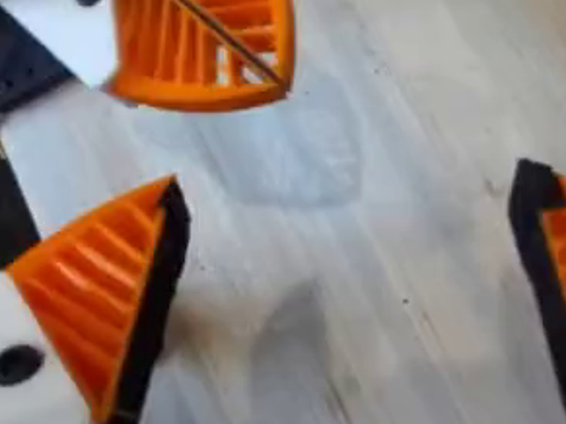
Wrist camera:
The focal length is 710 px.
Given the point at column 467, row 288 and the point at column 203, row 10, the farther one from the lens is the point at column 467, row 288.
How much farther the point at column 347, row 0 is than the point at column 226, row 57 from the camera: 180 mm.
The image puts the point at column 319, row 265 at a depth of 389 mm.
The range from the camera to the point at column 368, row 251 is 385 mm.
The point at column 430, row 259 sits 379 mm from the camera.
